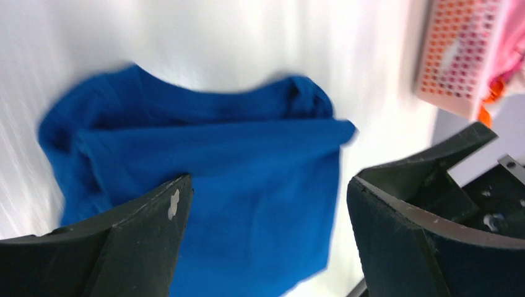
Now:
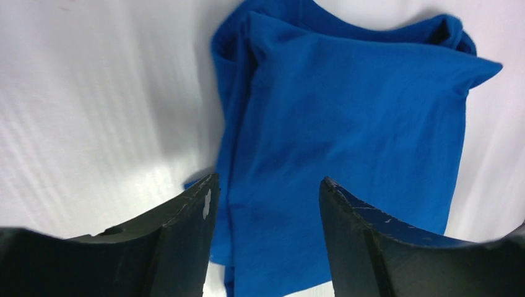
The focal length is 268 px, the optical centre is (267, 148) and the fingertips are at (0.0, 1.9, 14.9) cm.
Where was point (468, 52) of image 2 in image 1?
[326, 113]
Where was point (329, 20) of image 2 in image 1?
[176, 92]
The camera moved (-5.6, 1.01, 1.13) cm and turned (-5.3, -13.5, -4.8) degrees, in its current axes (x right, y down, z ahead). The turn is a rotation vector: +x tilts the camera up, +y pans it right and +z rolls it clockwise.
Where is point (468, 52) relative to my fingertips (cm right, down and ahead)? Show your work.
Match in image 1: (326, 113)
Lens distortion: small
With the camera's turn undone = (326, 113) rotated by (5.3, 13.5, 4.8) degrees = (403, 92)
Shift in x = 403 - 468 = -65 px
Pixels from centre = 403 - 267 = 136 px
Depth = (focal length · move right - pixels from centre · move ahead) / shift = (268 · (-5.6) - 136 · 1.13) / (-65) = (-1500.8 - 153.68) / (-65) = -1654.48 / (-65) = 25.5 cm
Right of the camera ≈ 19.5 cm
Down from the camera ≈ -9.2 cm
Offset = (right, down, depth) - fingertips = (19.5, -9.2, 25.5) - (0.0, 1.9, 14.9) = (19.5, -11.1, 10.6) cm
Between the fingers? no
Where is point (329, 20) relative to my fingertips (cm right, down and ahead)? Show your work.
Match in image 1: (176, 92)
Lens distortion: small
With the camera's turn undone = (176, 92) rotated by (5.3, 13.5, 4.8) degrees = (247, 64)
Shift in x = 247 - 329 = -82 px
Pixels from centre = 247 - 267 = -20 px
Depth = (focal length · move right - pixels from centre · move ahead) / shift = (268 · (-5.6) - (-20) · 1.13) / (-82) = (-1500.8 - (-22.6)) / (-82) = -1478.2 / (-82) = 18.0 cm
Right of the camera = (x - centre x) · depth / focal length = (329 - 267) · 18.0 / 268 = 4.2 cm
Down from the camera = (y - centre y) · depth / focal length = (20 - 148) · 18.0 / 268 = -8.6 cm
Offset = (right, down, depth) - fingertips = (4.2, -8.6, 18.0) - (0.0, 1.9, 14.9) = (4.2, -10.5, 3.1) cm
Between the fingers? no
